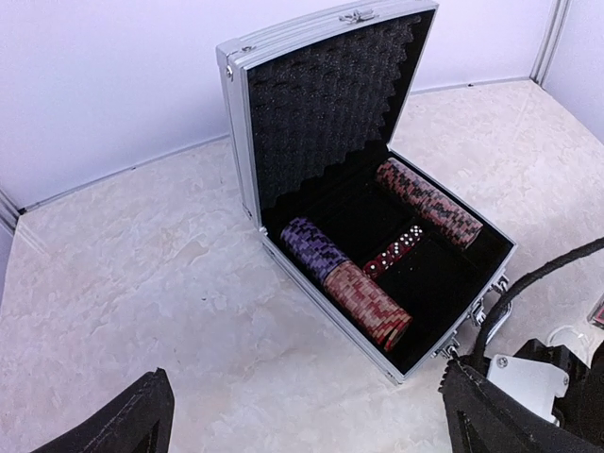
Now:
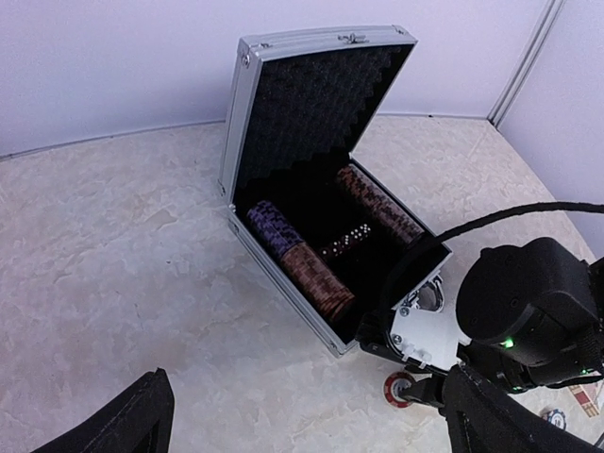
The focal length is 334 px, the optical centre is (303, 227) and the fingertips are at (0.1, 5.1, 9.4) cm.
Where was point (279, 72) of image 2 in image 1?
[277, 75]
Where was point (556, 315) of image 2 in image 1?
out of view
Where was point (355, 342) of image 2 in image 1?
[414, 369]
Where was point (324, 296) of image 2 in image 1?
[375, 322]
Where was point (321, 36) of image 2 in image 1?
[317, 21]
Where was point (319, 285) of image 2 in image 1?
[368, 310]
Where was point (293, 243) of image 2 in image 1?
[334, 264]
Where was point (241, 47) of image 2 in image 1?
[220, 58]
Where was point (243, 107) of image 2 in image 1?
[241, 124]
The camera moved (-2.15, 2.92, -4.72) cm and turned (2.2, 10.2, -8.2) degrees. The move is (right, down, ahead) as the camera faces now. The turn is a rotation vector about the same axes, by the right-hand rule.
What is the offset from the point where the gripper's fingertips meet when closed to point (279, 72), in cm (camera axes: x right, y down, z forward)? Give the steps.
In image 1: (277, 75)
Lens distortion: large, but it mostly cancels out here
Corrected for the turn = (277, 75) rotated by (-2.2, -10.2, 8.2) degrees = (238, 80)
Shift in x = 238 - 279 = -41 px
Pixels from centre = 238 - 303 = -65 px
Depth = (focal length * move right - pixels from centre * move ahead) / shift = (334 * (-2.15) - (-65) * (-4.72)) / (-41) = (-718.1 - 306.8) / (-41) = -1024.9 / (-41) = 25.0 cm
Right of the camera: about -1.9 cm
Down from the camera: about -12.6 cm
Offset = (right, down, depth) - fingertips = (-1.9, -12.6, 25.0) - (0.1, 5.1, 9.4) = (-2.0, -17.7, 15.6) cm
Would the fingertips close on that exact spot? no
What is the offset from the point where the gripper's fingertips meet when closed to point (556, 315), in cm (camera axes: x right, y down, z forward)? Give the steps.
In image 1: out of view, so can't triangulate
Depth by eye: about 13.2 cm
Right of the camera: about 12.9 cm
Down from the camera: about 4.5 cm
Offset = (right, down, depth) - fingertips = (12.9, 4.5, 13.2) - (0.1, 5.1, 9.4) = (12.8, -0.6, 3.8) cm
Would the fingertips close on that exact spot? no
